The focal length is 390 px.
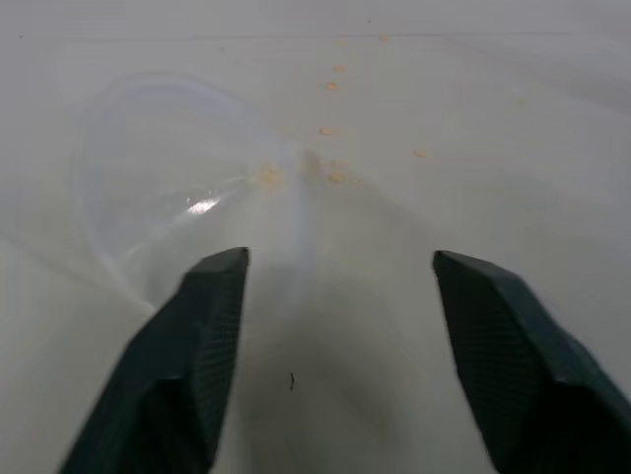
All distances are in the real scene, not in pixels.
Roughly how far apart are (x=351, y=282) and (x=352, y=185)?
0.169 ft

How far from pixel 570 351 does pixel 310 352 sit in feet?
0.199

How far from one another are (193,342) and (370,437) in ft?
0.172

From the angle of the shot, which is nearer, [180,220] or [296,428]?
[296,428]

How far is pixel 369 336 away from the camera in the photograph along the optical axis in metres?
0.106

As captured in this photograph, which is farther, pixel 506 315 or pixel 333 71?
pixel 333 71

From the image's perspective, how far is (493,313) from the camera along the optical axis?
2.83 inches

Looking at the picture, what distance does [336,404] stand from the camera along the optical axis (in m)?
0.096

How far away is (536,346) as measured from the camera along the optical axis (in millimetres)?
61

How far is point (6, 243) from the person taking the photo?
0.383 ft

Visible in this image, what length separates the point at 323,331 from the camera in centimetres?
10.7

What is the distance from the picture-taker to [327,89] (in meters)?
0.194

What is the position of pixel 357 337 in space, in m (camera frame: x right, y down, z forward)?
(0.011, 0.027, 0.106)

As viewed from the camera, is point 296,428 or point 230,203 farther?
point 230,203

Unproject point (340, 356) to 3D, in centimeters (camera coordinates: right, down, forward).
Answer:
(0.7, 3.1, 10.3)

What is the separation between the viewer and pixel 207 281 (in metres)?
0.076

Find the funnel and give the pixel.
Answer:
(169, 187)

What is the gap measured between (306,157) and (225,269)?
9.2 centimetres
